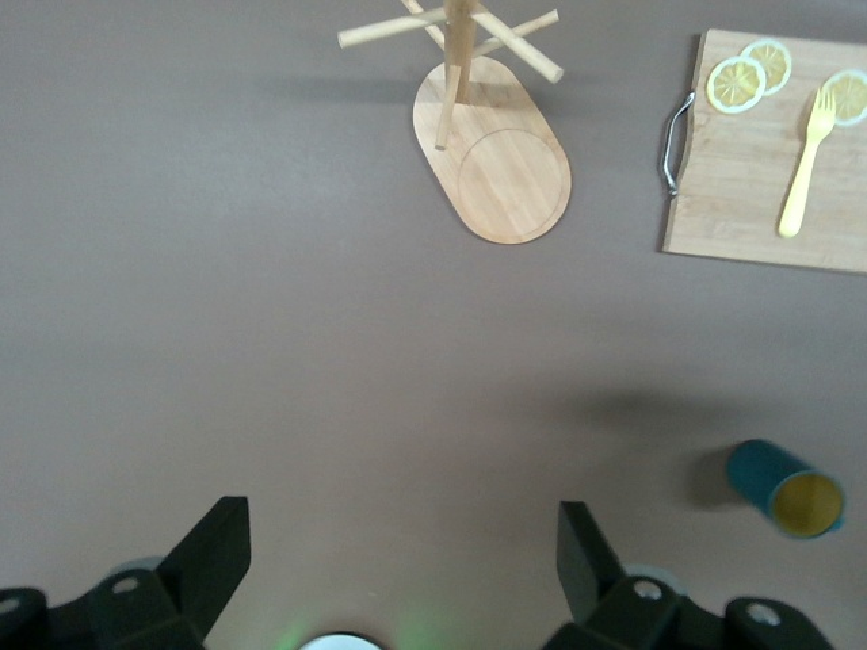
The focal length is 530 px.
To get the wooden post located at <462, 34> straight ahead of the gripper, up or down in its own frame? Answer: up
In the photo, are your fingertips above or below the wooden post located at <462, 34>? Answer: Below.
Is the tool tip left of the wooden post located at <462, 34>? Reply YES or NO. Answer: YES.
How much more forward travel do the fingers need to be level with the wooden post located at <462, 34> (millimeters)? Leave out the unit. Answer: 247
